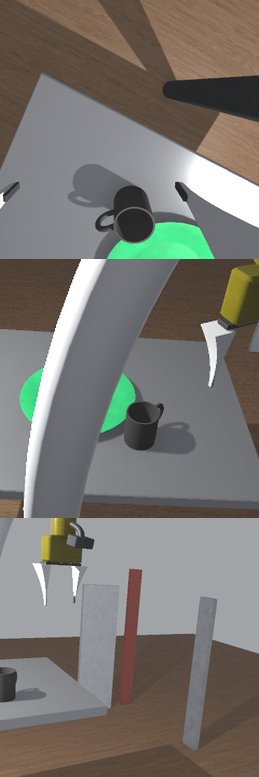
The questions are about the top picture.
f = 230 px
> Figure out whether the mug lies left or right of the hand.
Right.
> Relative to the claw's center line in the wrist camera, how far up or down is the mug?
Down by 18.8 cm.
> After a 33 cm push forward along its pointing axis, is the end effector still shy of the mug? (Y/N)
N.
